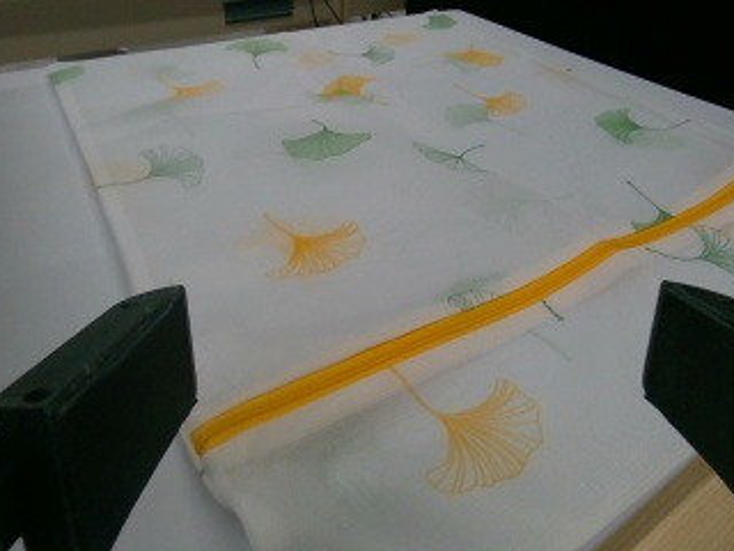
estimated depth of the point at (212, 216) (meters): 0.265
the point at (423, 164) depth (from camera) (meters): 0.314
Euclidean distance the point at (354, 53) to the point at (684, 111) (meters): 0.287
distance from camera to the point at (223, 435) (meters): 0.170
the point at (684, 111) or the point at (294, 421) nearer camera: point at (294, 421)
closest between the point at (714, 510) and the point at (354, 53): point at (714, 510)
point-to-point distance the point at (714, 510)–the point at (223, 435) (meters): 0.160
